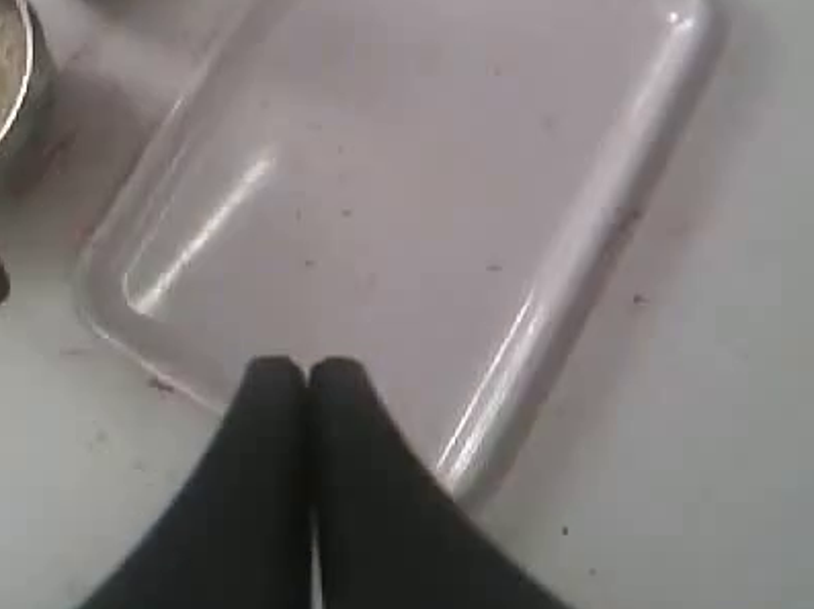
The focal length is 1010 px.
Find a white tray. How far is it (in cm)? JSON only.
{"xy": [392, 183], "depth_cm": 44.7}
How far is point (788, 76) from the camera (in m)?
0.433
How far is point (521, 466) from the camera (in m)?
0.388
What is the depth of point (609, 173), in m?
0.428
